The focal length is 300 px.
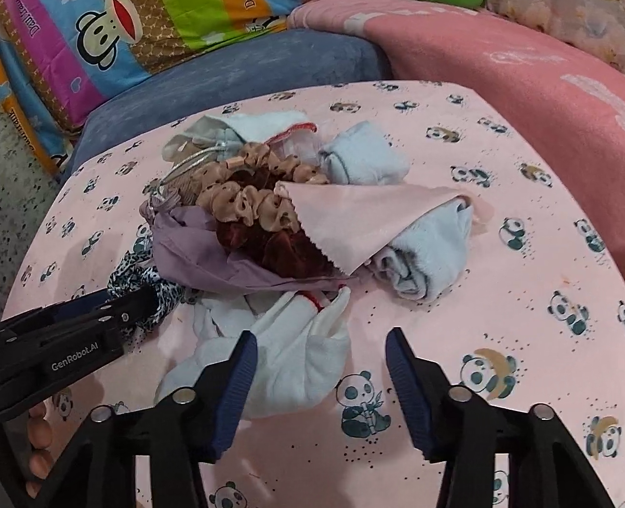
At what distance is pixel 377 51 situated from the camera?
543 mm

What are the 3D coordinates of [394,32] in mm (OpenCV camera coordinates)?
(158, -446, 461)

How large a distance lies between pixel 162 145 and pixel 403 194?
12.85 inches

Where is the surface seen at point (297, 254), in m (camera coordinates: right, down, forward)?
(-0.007, 0.000, 0.147)

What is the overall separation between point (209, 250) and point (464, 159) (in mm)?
220

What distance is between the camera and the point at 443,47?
0.380m

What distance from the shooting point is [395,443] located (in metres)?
0.119

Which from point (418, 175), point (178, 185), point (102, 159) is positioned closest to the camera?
point (178, 185)

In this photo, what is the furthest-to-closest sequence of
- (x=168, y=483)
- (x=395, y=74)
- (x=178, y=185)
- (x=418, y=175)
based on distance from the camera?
(x=395, y=74), (x=418, y=175), (x=178, y=185), (x=168, y=483)

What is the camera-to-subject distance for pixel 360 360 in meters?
0.148

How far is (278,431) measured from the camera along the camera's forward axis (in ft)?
0.431

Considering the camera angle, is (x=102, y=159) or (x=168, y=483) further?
(x=102, y=159)

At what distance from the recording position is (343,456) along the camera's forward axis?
119mm

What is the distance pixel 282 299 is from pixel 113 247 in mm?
194

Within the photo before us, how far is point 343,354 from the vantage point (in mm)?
111

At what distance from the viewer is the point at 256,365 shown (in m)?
0.112

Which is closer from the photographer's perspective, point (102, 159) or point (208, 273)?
point (208, 273)

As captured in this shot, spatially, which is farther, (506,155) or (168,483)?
(506,155)

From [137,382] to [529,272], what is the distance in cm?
26.6

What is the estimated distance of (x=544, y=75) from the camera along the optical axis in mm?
268

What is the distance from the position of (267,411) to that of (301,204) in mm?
96

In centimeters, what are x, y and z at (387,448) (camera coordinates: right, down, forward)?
(3.5, 9.3, 11.8)

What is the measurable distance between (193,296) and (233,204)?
0.084 m
